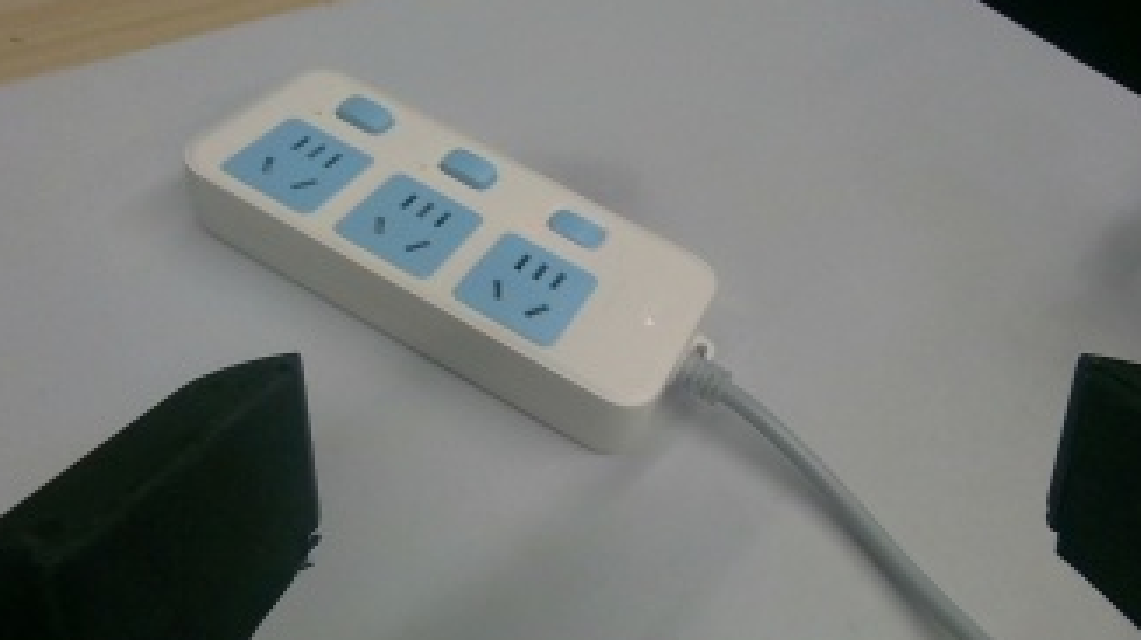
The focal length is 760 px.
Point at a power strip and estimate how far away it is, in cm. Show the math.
Position in the image: (470, 257)
Endpoints: (227, 121), (677, 371)
Apparent size = √((677 - 227)² + (371 - 121)²) = 515 px
Real size ≈ 16.5 cm
Distance from the camera = focal length × real size / apparent size = 760 × 16.5 / 515 = 24.3 cm
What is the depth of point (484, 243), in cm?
24.0
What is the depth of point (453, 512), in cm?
21.6
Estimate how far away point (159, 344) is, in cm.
22.5
